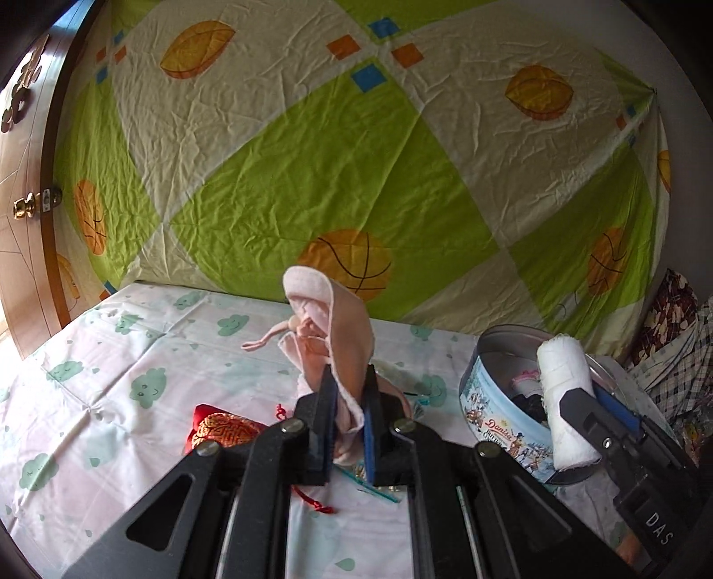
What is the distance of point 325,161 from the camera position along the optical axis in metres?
0.33

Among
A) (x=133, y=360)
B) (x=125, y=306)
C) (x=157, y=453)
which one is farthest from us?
(x=125, y=306)

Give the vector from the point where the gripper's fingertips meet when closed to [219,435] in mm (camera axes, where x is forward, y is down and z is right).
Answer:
(53, 71, -104)

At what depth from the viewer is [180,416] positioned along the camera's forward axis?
8.70 inches

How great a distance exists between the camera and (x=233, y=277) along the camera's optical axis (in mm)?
425

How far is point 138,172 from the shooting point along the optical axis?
0.33 metres

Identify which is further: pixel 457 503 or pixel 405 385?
pixel 405 385

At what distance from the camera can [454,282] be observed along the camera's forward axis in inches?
16.83

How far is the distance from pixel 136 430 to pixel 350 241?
0.36 meters

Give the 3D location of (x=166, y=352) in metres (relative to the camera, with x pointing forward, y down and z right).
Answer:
(0.297, 0.064, -0.239)

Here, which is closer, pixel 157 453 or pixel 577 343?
pixel 577 343

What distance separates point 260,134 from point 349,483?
0.43 m

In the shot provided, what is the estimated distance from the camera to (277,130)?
312 millimetres

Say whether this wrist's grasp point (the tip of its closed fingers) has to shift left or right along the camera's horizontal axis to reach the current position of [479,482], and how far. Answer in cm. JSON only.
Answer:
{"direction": "right", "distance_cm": 3.6}

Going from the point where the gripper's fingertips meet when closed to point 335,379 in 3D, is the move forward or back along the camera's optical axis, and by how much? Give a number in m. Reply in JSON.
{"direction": "back", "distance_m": 0.029}

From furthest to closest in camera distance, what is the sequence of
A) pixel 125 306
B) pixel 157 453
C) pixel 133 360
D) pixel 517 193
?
pixel 125 306 > pixel 517 193 > pixel 133 360 > pixel 157 453

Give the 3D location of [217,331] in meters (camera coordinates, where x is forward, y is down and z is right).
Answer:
(0.368, 0.040, -0.193)

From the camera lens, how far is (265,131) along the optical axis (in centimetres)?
31.3

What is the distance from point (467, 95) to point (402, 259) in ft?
0.91

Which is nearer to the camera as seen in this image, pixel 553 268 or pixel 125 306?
pixel 125 306

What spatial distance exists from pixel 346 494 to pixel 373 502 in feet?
0.08

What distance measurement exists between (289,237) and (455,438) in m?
0.34

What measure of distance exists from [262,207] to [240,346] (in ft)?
0.66

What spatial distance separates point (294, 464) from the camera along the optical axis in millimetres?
70

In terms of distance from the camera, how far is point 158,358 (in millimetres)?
283

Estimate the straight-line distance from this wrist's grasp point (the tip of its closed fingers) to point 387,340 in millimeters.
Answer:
301

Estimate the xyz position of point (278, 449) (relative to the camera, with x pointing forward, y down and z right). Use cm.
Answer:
(6.8, 4.1, -2.0)
